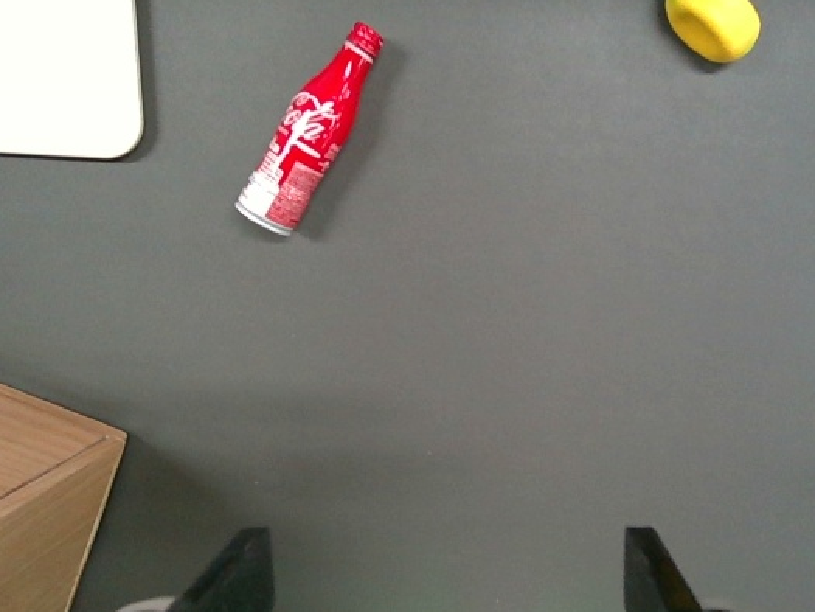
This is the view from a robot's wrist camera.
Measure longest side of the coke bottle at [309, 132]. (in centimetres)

About 18.7 centimetres.

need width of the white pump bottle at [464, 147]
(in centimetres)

No white pump bottle visible.

